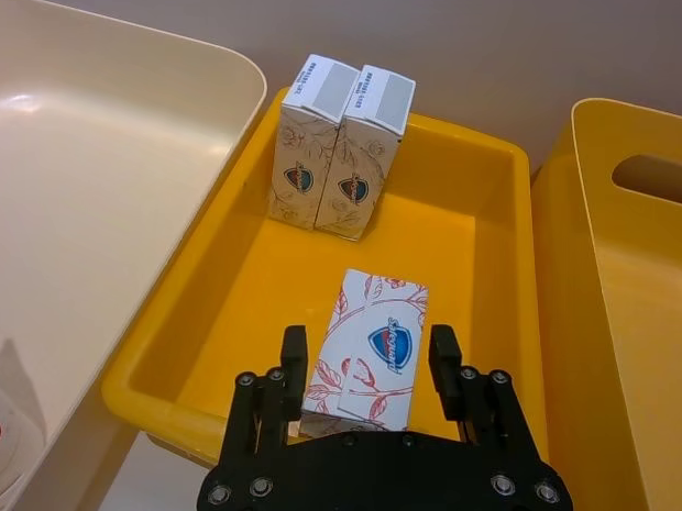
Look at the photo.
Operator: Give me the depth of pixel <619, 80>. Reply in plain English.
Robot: The z-distance from the camera to pixel <619, 80> is 267mm.
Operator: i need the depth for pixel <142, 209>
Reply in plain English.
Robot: From the lens, pixel <142, 209> is about 309mm away.
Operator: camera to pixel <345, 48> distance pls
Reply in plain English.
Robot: The camera sees pixel <345, 48> at a depth of 291mm.
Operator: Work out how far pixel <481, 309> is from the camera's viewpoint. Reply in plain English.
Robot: Judging by eye, pixel <481, 309> is 277mm from the camera.
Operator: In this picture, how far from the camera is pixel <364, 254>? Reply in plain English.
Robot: Measured from the camera, pixel <364, 254> is 311mm away.
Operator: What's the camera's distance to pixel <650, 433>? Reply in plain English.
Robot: Pixel <650, 433> is at a depth of 267mm.
